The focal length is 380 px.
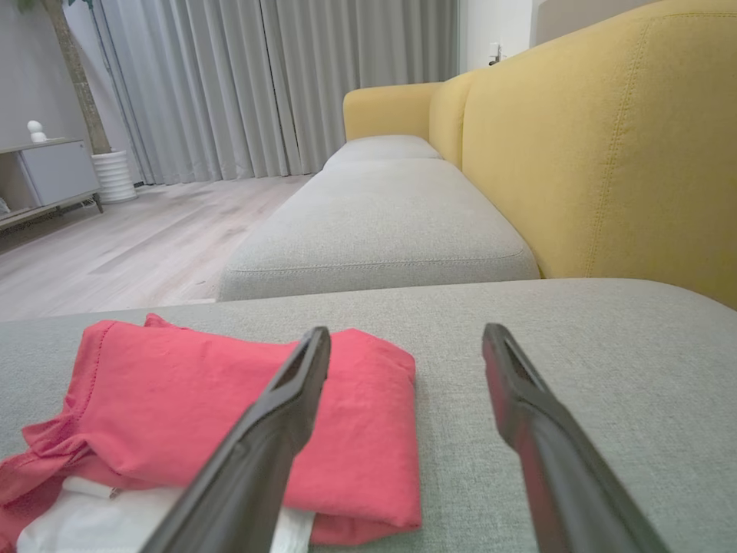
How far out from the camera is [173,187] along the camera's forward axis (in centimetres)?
351.6

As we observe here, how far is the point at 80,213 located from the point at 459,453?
132.28 inches

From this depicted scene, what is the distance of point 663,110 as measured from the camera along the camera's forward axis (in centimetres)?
44.7

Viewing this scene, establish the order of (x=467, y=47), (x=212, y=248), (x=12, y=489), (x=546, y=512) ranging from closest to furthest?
(x=546, y=512) → (x=12, y=489) → (x=212, y=248) → (x=467, y=47)

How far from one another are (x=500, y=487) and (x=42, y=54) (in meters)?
3.826

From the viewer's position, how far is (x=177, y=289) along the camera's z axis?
56.53 inches

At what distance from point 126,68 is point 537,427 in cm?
428.4

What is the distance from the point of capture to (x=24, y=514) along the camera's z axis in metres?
0.183

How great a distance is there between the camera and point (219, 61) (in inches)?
131.36

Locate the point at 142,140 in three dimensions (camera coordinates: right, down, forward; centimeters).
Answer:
(-199.8, -120.2, 360.4)

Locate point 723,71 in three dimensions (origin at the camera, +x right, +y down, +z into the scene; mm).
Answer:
(425, -249, 422)

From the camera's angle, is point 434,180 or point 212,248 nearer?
point 434,180

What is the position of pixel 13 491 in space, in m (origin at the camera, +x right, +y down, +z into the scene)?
(-0.170, 0.103, 0.179)

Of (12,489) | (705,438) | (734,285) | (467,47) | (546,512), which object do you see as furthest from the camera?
(467,47)

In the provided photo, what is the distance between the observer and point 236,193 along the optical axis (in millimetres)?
2993

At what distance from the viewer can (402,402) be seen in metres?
0.209

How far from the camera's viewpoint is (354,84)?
3.347 m

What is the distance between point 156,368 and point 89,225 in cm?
280.5

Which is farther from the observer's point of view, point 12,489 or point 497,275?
point 497,275

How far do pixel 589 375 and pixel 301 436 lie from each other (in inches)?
10.02

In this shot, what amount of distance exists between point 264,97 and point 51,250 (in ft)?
6.836

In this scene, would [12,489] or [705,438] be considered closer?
[12,489]

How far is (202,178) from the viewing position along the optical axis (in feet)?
12.187
